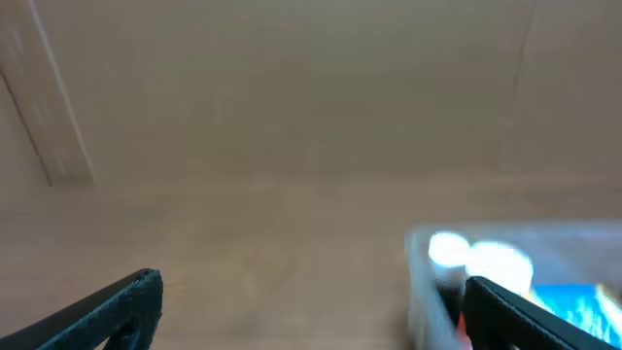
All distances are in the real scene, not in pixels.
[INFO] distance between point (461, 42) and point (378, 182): 285 millimeters.
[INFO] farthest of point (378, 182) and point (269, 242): Point (378, 182).
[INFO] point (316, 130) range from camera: 601 millimeters.
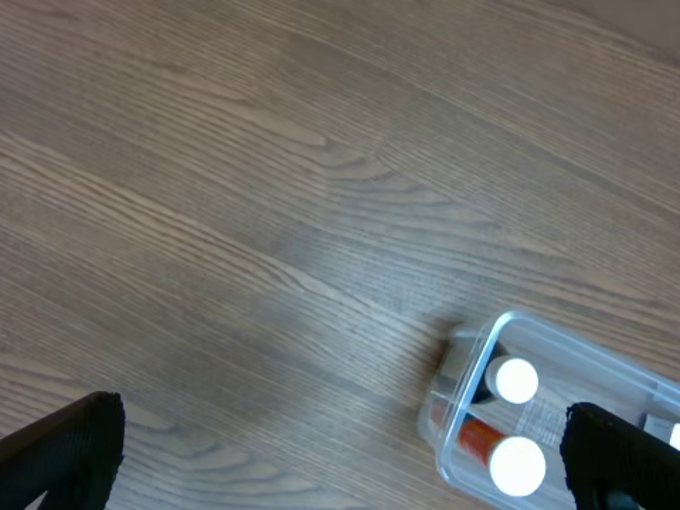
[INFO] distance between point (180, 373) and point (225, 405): 47 millimeters.
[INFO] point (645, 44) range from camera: 489 millimeters.
